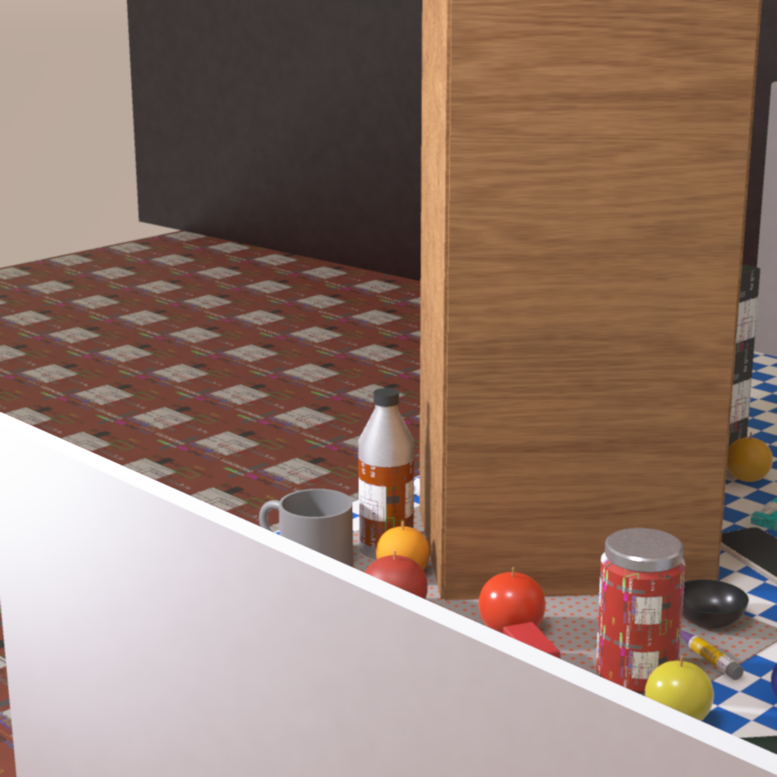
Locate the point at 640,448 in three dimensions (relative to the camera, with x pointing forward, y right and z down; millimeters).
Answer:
(1699, 275, 66)

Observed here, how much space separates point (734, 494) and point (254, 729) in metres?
0.881

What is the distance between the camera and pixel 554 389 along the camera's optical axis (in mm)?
1669

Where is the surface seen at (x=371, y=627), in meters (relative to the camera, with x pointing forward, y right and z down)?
(1.228, -0.013, 0.188)

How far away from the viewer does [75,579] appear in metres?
1.539

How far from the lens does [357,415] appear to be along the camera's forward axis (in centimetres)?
468.3

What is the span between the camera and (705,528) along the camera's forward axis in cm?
173.6

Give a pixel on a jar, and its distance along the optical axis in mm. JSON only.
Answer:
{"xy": [639, 605], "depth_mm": 1512}

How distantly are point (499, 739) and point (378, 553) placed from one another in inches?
25.05

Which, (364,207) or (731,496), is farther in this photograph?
(364,207)

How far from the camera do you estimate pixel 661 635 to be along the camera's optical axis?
152.5 centimetres

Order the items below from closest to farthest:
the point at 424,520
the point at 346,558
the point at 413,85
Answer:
1. the point at 346,558
2. the point at 424,520
3. the point at 413,85

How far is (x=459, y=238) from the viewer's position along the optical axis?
5.269ft

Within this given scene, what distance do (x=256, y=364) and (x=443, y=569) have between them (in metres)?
3.460

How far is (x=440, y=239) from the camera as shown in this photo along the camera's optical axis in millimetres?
1652

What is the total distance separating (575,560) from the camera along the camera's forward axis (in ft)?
5.699

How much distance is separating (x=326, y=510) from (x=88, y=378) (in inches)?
130.04

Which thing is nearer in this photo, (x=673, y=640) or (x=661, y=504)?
(x=673, y=640)

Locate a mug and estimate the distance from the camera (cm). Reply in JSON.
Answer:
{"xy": [318, 530], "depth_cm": 176.3}
